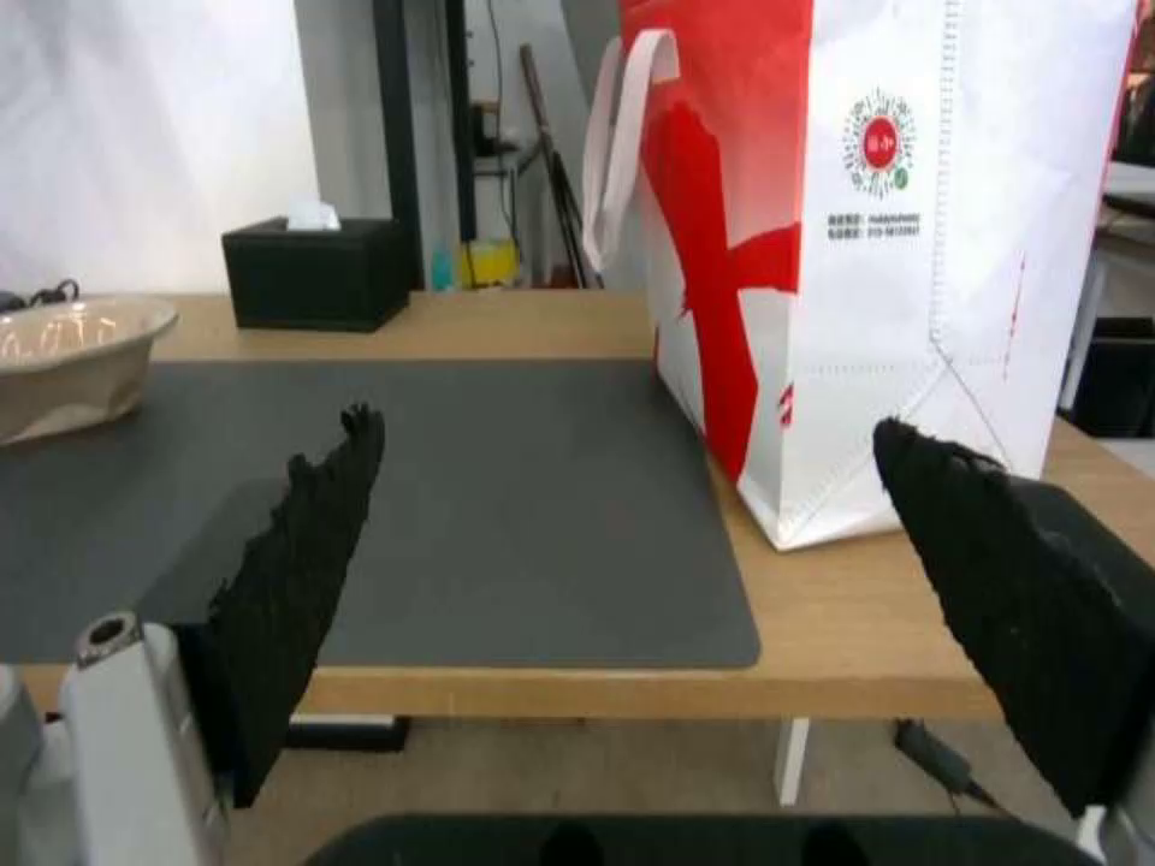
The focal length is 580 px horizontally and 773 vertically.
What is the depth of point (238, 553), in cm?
8.1
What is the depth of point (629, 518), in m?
0.443
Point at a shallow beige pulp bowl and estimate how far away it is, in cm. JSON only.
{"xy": [73, 359], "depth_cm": 48.6}
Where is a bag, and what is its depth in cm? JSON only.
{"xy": [872, 178], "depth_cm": 34.3}
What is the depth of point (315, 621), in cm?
9.6
